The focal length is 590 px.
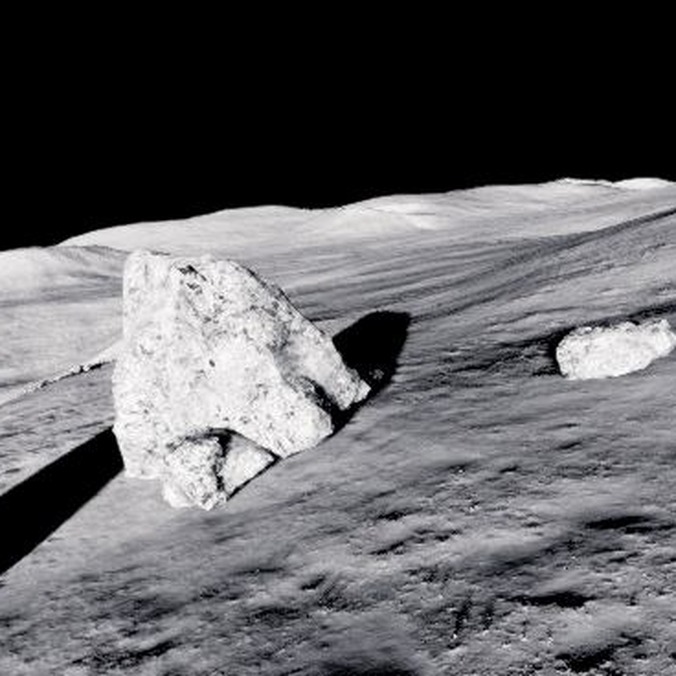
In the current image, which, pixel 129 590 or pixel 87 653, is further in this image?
pixel 129 590

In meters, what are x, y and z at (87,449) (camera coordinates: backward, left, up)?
(-24.85, 9.92, -4.66)

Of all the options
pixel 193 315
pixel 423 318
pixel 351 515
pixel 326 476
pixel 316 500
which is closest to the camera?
pixel 351 515

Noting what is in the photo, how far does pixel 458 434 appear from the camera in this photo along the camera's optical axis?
1309cm

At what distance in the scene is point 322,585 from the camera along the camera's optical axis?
8659mm

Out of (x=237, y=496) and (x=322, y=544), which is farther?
(x=237, y=496)

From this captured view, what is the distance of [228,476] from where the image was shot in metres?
14.2

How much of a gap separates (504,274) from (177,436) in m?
36.9

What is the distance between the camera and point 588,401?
12.9 metres

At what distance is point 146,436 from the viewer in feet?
49.1

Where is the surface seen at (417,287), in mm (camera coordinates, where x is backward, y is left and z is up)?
(-65044, -8949, 5164)

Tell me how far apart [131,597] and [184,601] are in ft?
5.11

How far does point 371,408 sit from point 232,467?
4.95 meters

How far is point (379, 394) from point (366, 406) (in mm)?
1251

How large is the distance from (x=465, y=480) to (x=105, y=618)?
6741mm

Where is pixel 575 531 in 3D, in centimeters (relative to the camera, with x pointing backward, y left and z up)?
(-779, -342, -279)

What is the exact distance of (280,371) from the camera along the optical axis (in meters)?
15.4

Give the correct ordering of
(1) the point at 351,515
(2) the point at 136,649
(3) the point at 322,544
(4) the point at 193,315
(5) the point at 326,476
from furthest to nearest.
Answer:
1. (4) the point at 193,315
2. (5) the point at 326,476
3. (1) the point at 351,515
4. (3) the point at 322,544
5. (2) the point at 136,649

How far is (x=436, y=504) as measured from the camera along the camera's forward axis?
32.7 feet

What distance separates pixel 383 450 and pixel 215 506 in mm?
4179

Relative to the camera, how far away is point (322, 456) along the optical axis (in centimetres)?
1491

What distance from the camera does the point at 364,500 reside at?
1130 cm
